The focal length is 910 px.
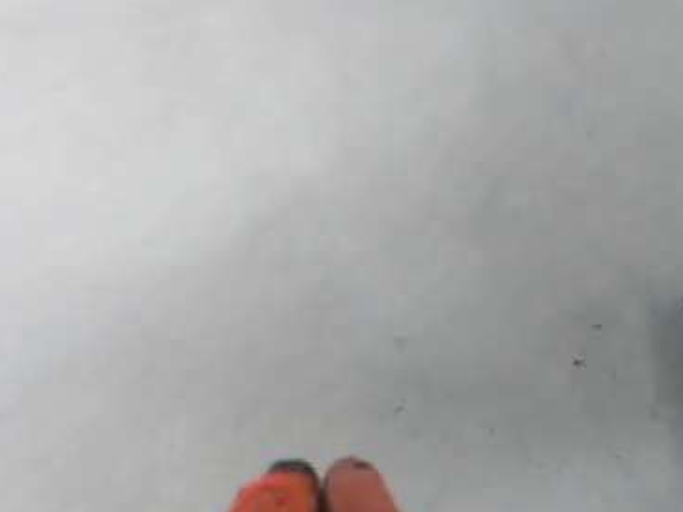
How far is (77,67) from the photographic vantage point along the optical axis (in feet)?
0.56

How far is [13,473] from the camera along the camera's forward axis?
16.1 cm

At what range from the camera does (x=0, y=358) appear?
0.533 feet

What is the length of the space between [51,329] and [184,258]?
0.091 ft

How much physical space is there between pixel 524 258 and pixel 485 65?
42 mm

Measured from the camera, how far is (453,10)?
7.82 inches

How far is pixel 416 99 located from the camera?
0.19 meters

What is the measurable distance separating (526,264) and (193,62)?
82mm

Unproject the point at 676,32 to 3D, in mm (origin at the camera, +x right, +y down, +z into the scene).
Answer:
(77, -52, 217)

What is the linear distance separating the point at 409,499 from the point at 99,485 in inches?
2.43

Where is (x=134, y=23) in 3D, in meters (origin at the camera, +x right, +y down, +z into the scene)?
(-0.040, -0.044, 0.176)

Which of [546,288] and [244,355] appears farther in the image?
[546,288]

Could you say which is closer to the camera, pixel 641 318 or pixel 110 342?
pixel 110 342

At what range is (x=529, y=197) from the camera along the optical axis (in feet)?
0.66

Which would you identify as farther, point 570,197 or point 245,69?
point 570,197

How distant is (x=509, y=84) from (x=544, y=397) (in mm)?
68

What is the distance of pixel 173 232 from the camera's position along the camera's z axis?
0.17 m

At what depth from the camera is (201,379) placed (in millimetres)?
173

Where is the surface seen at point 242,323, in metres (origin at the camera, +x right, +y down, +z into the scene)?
(-0.019, 0.013, 0.177)

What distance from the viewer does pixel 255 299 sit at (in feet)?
0.58

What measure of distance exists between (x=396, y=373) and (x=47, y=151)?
0.08 meters
